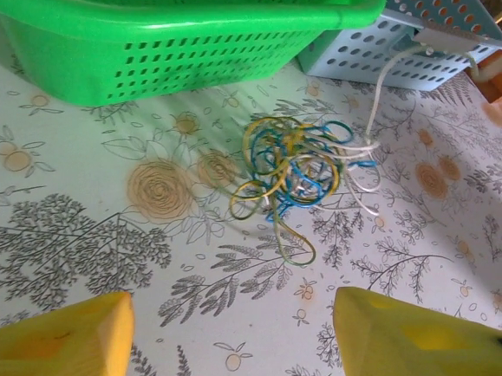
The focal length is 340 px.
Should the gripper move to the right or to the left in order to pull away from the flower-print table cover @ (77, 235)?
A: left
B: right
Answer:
B: right
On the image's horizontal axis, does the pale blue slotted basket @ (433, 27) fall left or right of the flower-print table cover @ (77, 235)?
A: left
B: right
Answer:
B: right
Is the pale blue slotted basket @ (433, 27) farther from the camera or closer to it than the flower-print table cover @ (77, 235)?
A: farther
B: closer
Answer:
A: farther
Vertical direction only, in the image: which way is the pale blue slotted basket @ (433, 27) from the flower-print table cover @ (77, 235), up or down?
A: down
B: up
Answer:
B: up
